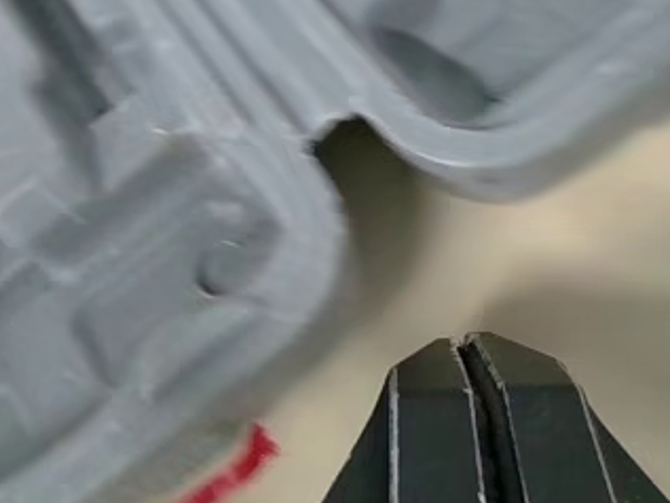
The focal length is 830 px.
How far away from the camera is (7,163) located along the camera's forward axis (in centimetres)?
10.7

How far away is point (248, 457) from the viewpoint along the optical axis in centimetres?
10.5

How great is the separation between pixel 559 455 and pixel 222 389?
38 mm

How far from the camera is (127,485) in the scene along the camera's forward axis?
93 millimetres

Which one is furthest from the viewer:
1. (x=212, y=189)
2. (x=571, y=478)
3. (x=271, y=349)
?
(x=212, y=189)

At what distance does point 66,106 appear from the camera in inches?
4.31

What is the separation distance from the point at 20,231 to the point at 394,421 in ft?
0.188

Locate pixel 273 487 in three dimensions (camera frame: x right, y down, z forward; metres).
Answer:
(-0.008, 0.030, 0.104)

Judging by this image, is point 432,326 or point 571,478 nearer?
point 571,478

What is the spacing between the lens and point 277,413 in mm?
106

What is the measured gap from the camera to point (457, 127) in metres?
0.088

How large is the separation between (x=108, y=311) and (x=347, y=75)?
4.3 cm

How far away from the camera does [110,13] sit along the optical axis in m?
0.111

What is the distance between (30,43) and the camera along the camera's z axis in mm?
113

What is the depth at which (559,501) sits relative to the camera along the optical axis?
0.062m

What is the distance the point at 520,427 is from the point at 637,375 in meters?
0.033

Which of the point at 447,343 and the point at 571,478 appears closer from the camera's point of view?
the point at 571,478

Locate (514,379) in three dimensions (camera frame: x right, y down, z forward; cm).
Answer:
(1.8, 1.3, 8.0)

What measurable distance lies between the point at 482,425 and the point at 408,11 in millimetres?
54

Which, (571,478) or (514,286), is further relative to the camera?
(514,286)

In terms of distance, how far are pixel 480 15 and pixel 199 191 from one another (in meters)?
0.042

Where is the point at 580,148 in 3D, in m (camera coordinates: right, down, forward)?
(0.027, -0.011, 0.090)

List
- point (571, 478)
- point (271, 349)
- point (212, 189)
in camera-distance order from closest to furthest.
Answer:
point (571, 478) < point (271, 349) < point (212, 189)
